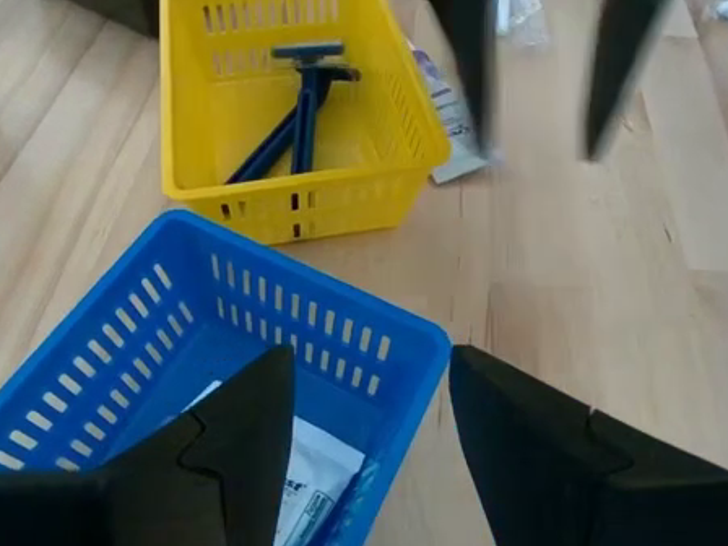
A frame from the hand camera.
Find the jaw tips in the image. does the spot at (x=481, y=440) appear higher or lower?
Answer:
lower
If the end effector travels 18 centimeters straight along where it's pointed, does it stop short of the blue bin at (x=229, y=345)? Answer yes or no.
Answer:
no
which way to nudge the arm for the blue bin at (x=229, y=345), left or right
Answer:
left
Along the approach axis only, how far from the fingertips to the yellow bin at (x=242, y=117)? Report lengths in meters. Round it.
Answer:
0.21 meters
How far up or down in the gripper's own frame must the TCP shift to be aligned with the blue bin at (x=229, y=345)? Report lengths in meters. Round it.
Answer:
down 0.05 meters
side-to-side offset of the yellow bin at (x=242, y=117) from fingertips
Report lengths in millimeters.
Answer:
left 59 millimeters
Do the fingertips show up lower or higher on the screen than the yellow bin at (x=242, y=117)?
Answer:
lower
